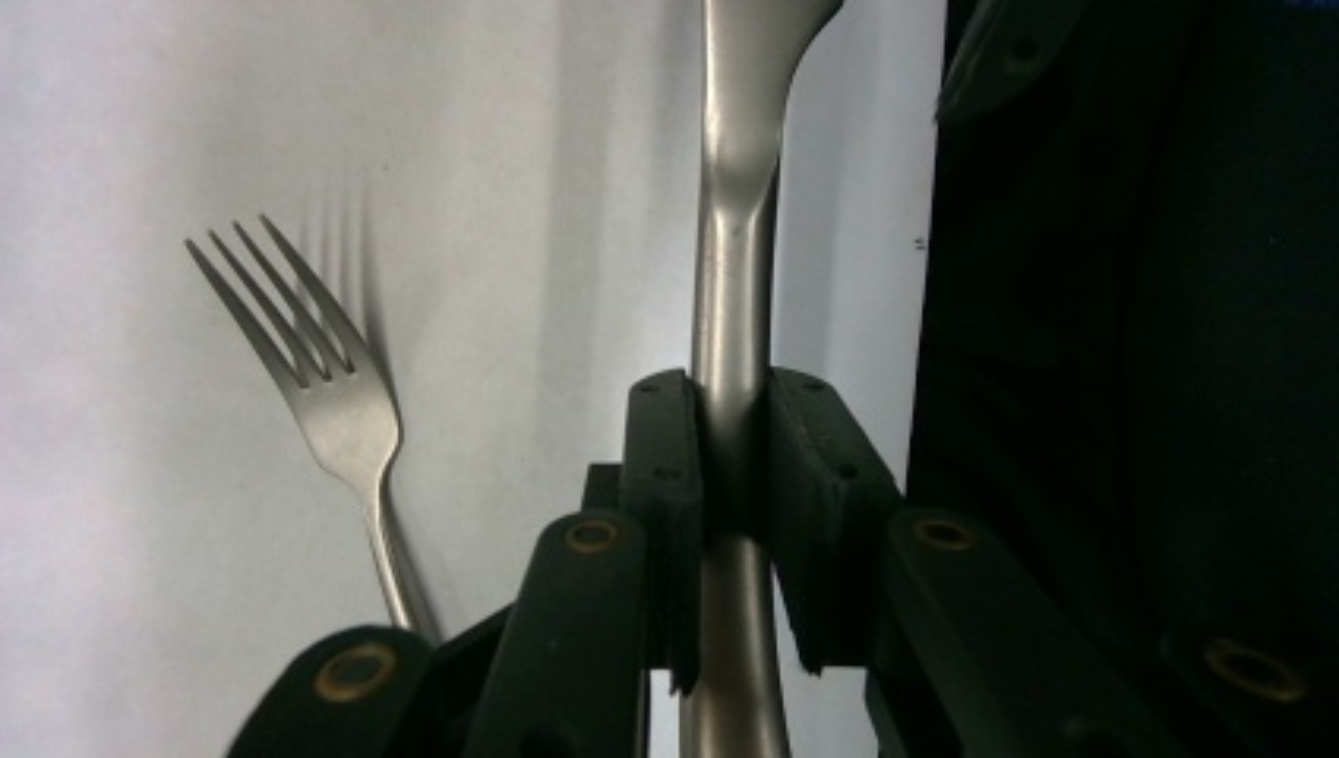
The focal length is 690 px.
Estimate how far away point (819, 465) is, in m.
0.072
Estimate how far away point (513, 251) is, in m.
0.164
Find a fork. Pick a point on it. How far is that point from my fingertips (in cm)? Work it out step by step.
Where the fingertips would meet: pixel (727, 425), depth ≈ 11.4 cm
Fork: pixel (333, 383), depth ≈ 16.5 cm
Ahead = object depth - fingertip depth = 16.5 - 11.4 = 5.1 cm
Right of the fingertips ≈ -9.1 cm
Down from the fingertips ≈ -0.7 cm
Distance = sqrt(ahead^2 + right^2 + down^2) = sqrt(5.1^2 + (-9.1)^2 + (-0.7)^2) = 10.5 cm
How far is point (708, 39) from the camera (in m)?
0.087
